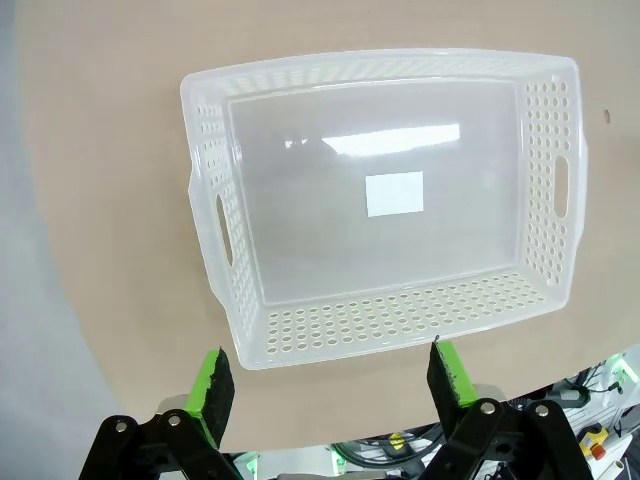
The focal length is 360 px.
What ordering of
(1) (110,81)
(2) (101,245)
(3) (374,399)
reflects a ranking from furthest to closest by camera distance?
(3) (374,399) → (2) (101,245) → (1) (110,81)

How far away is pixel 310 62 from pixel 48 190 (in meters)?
0.27

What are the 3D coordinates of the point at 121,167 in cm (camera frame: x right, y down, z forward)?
(-17.1, -6.7, 27.7)

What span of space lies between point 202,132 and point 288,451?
53.0cm

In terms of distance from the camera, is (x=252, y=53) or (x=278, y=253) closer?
(x=252, y=53)

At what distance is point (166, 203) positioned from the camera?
0.29 m

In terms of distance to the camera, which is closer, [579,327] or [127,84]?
[127,84]

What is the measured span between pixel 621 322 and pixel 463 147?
0.39 meters

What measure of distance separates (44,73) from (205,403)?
32.3 centimetres

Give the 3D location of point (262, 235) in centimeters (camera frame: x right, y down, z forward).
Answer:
(-4.9, -0.8, 30.6)

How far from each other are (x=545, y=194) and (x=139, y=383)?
1.487 feet

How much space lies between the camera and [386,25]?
0.25 meters

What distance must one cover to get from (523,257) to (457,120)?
15.5cm

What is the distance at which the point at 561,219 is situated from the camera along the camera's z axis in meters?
0.26

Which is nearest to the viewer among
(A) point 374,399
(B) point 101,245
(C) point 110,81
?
(C) point 110,81

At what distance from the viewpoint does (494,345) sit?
36.9 cm

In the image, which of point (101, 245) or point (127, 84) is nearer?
point (127, 84)

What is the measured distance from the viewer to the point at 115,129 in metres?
0.27

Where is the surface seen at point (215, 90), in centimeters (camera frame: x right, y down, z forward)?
(-7.2, -10.6, 22.6)

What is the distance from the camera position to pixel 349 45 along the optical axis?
0.850 feet

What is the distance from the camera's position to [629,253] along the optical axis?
352mm

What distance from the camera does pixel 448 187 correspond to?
0.30 metres

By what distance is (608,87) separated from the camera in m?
0.28
